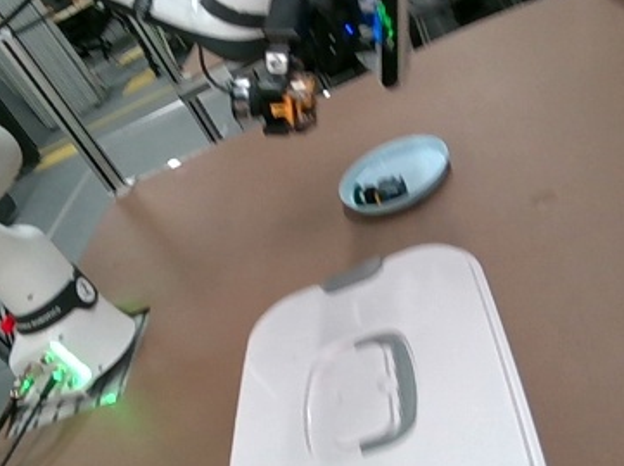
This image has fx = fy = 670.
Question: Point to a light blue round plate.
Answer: <394, 176>

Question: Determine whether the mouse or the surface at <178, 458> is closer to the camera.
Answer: No mouse in this image.

